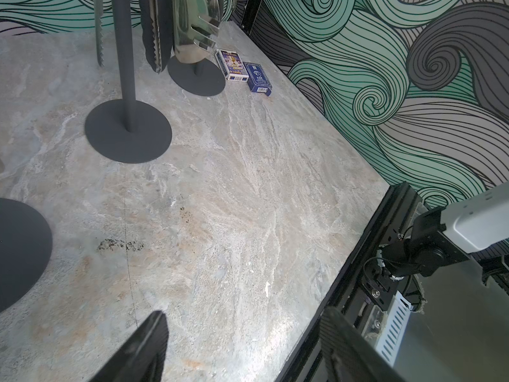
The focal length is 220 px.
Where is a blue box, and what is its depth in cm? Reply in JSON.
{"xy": [259, 85], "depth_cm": 59.0}
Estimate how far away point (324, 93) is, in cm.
71.2
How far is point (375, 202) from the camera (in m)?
0.567
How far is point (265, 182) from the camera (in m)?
0.460
